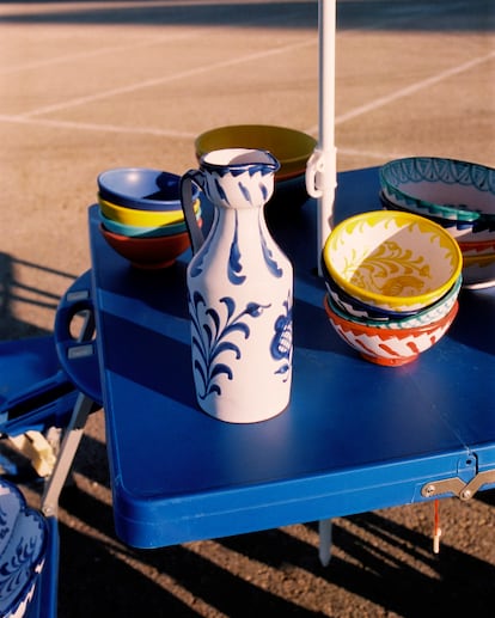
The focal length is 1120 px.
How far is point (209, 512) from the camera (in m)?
1.073
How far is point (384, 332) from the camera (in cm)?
117.1
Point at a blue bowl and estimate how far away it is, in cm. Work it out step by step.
Position in the image: (142, 189)
Opposite edges: (97, 183), (197, 195)
Apparent size = sqrt((197 - 97)^2 + (195 - 183)^2) = 101 px
Real size: about 13.6 cm
Distance = focal length * real size / apparent size = 1120 * 13.6 / 101 = 150.8 cm
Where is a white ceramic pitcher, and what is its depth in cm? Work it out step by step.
Position in the image: (239, 292)
Opposite edges: (230, 148), (246, 421)
Apparent size = sqrt((246 - 230)^2 + (421 - 148)^2) = 273 px
Real size: about 26.8 cm
Distance = focal length * real size / apparent size = 1120 * 26.8 / 273 = 109.9 cm
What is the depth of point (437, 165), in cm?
149.8
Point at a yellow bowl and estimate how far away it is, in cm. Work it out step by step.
Position in the image: (392, 259)
Opposite edges: (323, 250), (460, 269)
Apparent size = sqrt((460 - 323)^2 + (269 - 250)^2) = 138 px
Real size: about 15.9 cm
Distance = focal length * real size / apparent size = 1120 * 15.9 / 138 = 129.0 cm
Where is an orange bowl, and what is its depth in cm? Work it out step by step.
Position in the image: (389, 337)
Opposite edges: (336, 332), (440, 338)
Apparent size = sqrt((440 - 336)^2 + (338 - 332)^2) = 104 px
Real size: about 11.0 cm
Distance = focal length * real size / apparent size = 1120 * 11.0 / 104 = 118.5 cm
